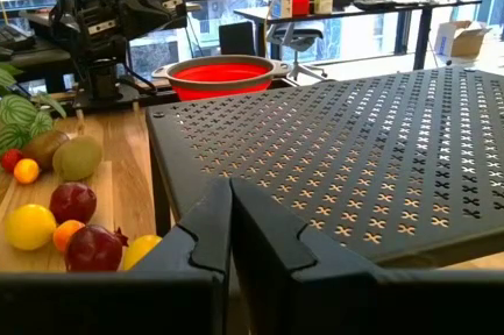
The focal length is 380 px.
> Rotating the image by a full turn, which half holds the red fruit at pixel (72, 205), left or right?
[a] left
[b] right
[a] left
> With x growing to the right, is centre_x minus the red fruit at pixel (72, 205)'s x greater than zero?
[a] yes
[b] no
[a] yes
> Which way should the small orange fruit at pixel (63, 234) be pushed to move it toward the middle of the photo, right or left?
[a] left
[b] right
[b] right
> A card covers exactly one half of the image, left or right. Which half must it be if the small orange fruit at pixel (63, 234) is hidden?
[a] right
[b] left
[b] left
